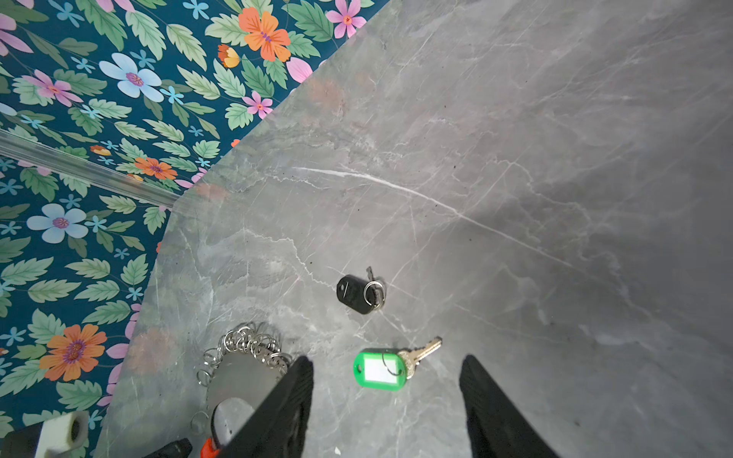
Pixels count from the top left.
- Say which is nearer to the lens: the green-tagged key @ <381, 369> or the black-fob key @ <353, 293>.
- The green-tagged key.
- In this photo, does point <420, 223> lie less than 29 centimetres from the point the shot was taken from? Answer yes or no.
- Yes
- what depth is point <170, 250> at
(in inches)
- The depth is 23.9 inches.
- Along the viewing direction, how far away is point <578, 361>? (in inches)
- Approximately 5.1 inches.
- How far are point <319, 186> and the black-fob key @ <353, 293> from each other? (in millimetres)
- roughly 144 millimetres
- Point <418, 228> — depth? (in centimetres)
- It's 21.1 centimetres away.
